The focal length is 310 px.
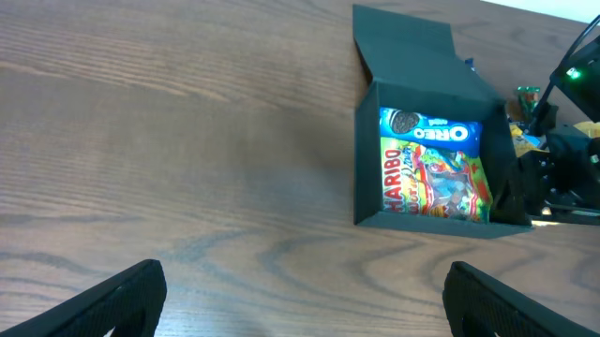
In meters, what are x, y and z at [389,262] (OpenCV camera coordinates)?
(0.113, 0.122, 0.393)

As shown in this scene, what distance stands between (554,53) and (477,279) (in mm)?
762

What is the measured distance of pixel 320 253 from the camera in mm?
382

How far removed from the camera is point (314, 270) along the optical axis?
37.3 centimetres

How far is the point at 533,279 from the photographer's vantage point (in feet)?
1.373

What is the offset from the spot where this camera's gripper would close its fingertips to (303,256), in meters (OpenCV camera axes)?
(0.002, 0.075, 0.281)

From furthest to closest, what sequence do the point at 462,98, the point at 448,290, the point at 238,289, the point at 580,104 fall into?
the point at 462,98 → the point at 238,289 → the point at 580,104 → the point at 448,290

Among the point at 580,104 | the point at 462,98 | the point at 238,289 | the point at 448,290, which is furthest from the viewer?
the point at 462,98

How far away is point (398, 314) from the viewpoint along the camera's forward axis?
1.215ft

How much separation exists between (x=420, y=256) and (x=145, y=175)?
1.215 ft

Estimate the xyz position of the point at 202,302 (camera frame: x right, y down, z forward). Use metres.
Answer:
(-0.111, 0.150, 0.338)

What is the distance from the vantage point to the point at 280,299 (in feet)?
1.160

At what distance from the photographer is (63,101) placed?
39.8 cm

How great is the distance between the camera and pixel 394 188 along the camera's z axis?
0.398 metres

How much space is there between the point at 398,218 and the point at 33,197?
42.4 centimetres

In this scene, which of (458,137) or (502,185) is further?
(458,137)

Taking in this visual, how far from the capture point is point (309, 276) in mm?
369

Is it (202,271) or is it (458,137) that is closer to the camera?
(202,271)

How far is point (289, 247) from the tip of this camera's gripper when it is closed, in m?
0.290

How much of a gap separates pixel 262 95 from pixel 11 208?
0.331m

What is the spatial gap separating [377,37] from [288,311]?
46.8 centimetres

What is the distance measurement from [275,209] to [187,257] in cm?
11.8

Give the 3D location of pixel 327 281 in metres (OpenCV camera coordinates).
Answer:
(0.031, 0.137, 0.371)

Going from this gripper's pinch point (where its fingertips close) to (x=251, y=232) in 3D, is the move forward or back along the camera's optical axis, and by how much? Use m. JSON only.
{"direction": "forward", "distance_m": 0.282}

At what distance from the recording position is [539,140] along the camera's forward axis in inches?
13.70

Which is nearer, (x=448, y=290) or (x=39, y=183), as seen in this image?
(x=448, y=290)

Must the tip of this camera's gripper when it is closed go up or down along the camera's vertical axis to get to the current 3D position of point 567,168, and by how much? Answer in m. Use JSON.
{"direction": "up", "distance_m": 0.034}
